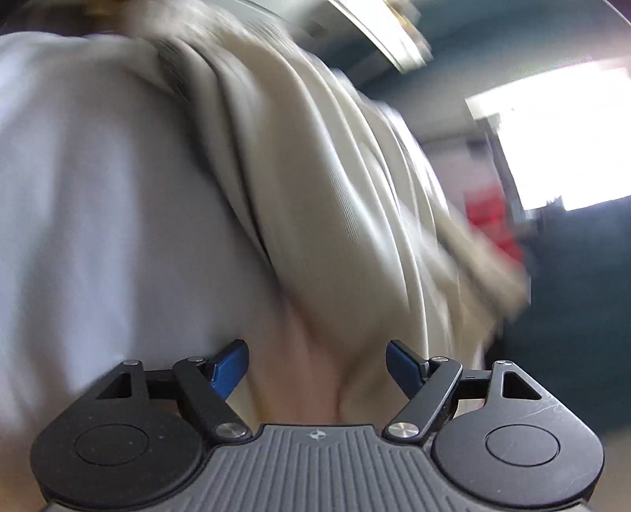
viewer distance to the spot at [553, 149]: 1.289 metres
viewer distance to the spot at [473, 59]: 1.335 metres
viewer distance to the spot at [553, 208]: 1.259 metres
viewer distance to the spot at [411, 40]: 1.150 metres
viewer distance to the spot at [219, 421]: 0.064 metres
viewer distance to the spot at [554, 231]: 1.284 metres
